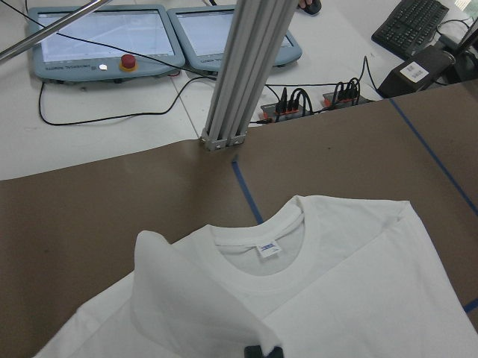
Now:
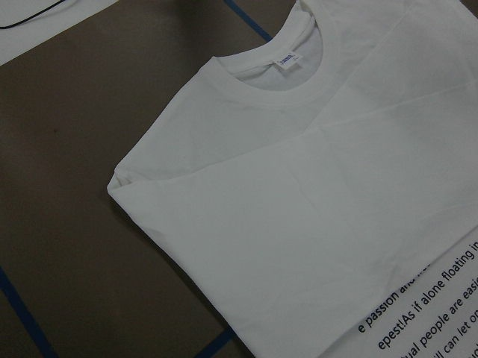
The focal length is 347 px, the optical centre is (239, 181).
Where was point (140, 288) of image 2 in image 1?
out of view
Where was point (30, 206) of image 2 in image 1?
out of view
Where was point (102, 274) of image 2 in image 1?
out of view
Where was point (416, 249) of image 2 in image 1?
out of view
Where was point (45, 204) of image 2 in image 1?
out of view
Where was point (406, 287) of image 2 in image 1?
out of view
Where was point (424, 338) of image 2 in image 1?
out of view
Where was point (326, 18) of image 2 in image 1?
[315, 218]
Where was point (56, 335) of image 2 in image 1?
out of view
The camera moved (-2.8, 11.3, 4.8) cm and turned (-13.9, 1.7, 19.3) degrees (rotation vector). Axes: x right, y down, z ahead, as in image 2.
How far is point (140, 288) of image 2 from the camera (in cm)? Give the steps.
Match in image 1: out of view, so can't triangulate
Estimated depth ≈ 32.9 cm
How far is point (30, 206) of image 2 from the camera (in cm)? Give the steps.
Match in image 1: out of view, so can't triangulate
Estimated depth ≈ 35.0 cm
